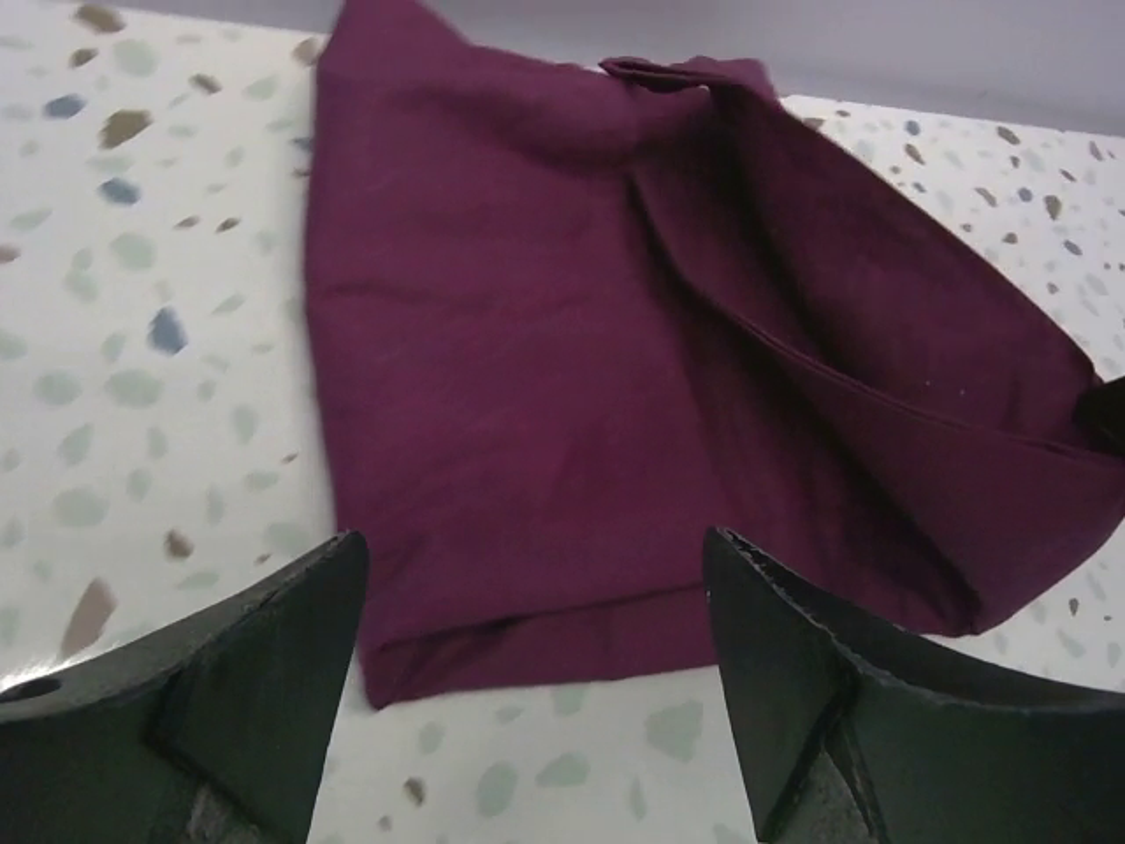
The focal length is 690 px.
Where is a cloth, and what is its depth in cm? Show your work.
Location: (623, 315)
Endpoints: (312, 361), (998, 273)
Size in pixels = √((998 - 312)² + (361 - 273)²) = 692 px
Real size ≈ 28.5 cm
Depth = focal length × real size / size in pixels = 690 × 28.5 / 692 = 28.4 cm
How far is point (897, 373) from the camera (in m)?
0.29
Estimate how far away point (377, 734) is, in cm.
25.1
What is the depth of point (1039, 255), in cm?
48.6
